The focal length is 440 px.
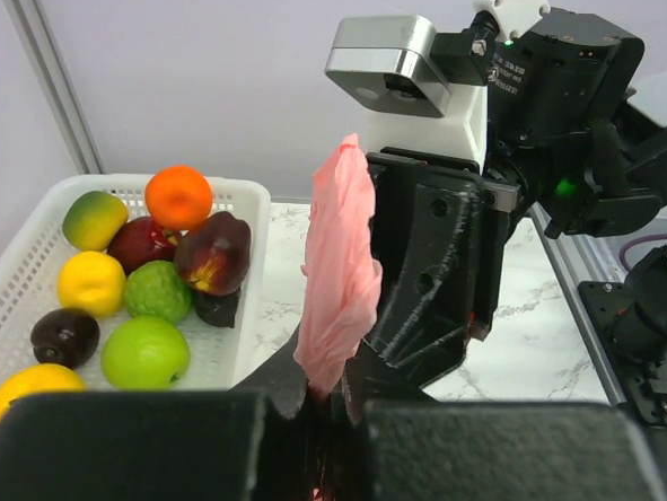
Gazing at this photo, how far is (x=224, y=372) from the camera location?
0.483 meters

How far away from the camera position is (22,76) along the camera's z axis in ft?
1.855

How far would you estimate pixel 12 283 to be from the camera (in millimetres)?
446

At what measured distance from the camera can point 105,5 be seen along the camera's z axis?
1.828 ft

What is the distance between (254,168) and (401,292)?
1.902 feet

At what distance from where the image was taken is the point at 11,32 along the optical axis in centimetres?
54.6

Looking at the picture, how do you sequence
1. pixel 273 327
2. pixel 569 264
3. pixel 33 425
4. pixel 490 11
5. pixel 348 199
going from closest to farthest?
pixel 33 425
pixel 348 199
pixel 490 11
pixel 273 327
pixel 569 264

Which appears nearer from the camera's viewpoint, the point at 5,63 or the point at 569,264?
the point at 5,63

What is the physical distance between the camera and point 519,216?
0.809 feet

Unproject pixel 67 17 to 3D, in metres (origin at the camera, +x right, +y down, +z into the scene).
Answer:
(-0.342, -0.299, 0.566)

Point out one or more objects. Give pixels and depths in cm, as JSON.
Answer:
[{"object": "white basket", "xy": [10, 270], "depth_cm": 44.4}]

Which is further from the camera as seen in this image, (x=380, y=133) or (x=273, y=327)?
(x=273, y=327)

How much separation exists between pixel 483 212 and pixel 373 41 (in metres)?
0.083

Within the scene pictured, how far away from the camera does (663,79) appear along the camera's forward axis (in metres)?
0.275

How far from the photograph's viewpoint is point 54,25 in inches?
22.55

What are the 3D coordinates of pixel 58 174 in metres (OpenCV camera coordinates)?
(-0.409, -0.113, 0.652)

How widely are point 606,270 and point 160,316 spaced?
60.0 cm

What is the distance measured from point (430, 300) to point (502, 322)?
41.1cm
